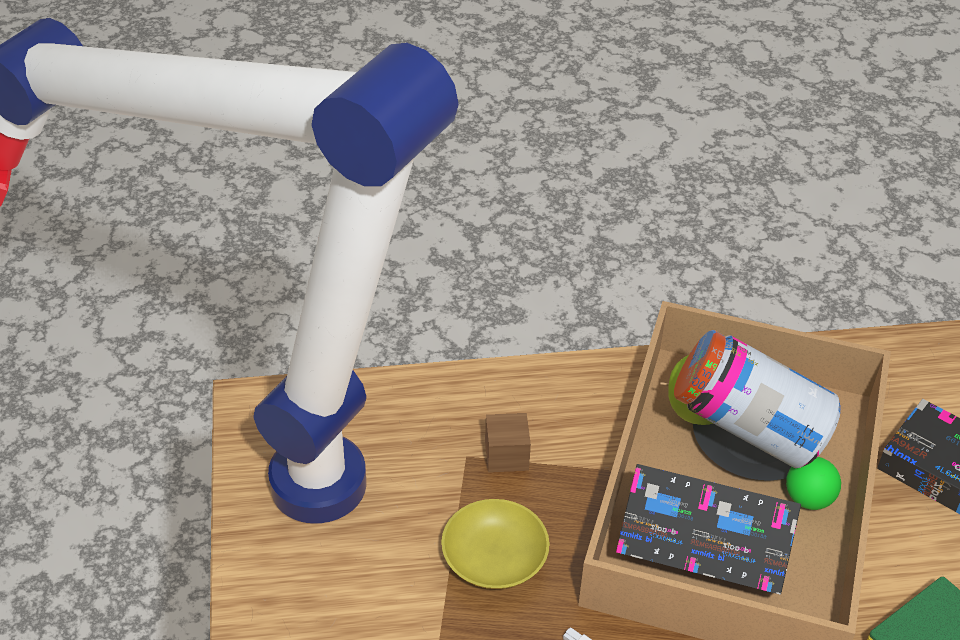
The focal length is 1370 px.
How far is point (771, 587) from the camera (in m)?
1.331
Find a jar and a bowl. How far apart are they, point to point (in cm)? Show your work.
Jar: pixel (758, 399), depth: about 138.4 cm
Bowl: pixel (495, 543), depth: about 142.4 cm
Gap across the image: about 30.6 cm
Depth gap = 142.4 - 138.4 = 4.0 cm
Distance = sqrt(gap across the image^2 + depth gap^2) = sqrt(30.6^2 + 4.0^2) = 30.9 cm
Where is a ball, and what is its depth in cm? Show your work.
Position in the image: (814, 484)
Opposite edges: (790, 494), (839, 475)
Span in the image = sqrt((839 - 790)^2 + (494 - 475)^2) = 53 px
Actual span: about 5.5 cm
Depth = focal length * actual span / span in the image = 1370 * 5.5 / 53 = 142.2 cm
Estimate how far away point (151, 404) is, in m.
2.721
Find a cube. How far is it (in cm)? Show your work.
Position in the image: (507, 442)
Opposite edges: (506, 414), (509, 470)
Span in the image = sqrt((509 - 506)^2 + (470 - 414)^2) = 56 px
Actual span: about 6.1 cm
Depth = focal length * actual span / span in the image = 1370 * 6.1 / 56 = 149.2 cm
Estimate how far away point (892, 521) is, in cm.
145.9
